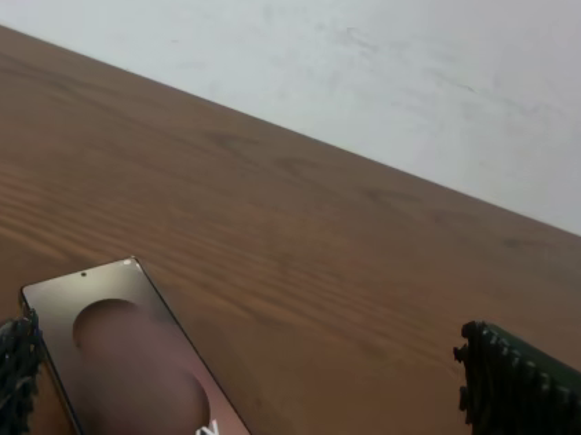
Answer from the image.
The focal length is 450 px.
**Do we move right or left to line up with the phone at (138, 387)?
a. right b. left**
b

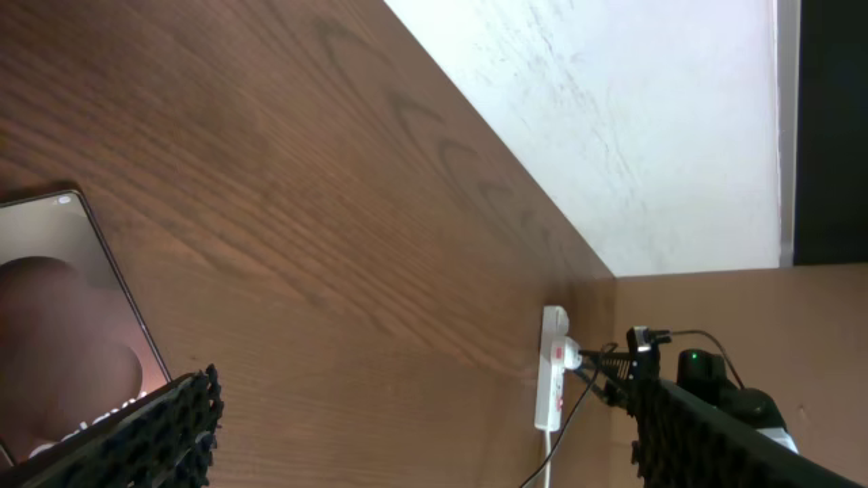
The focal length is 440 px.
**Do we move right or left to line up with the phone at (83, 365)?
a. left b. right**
a

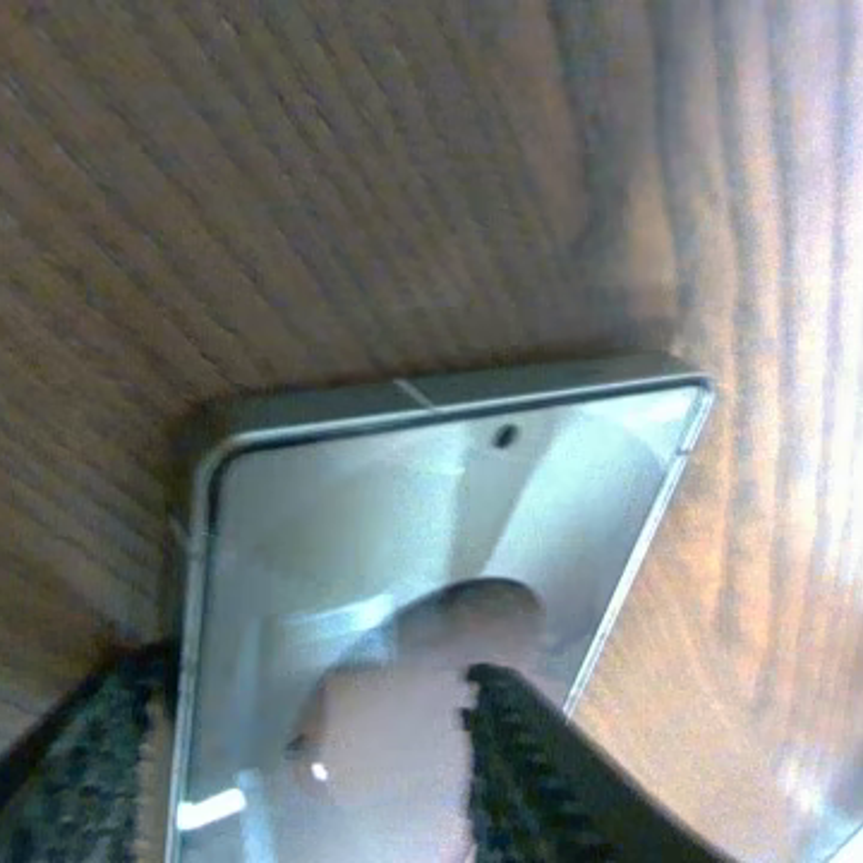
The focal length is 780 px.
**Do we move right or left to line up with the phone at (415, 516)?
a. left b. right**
b

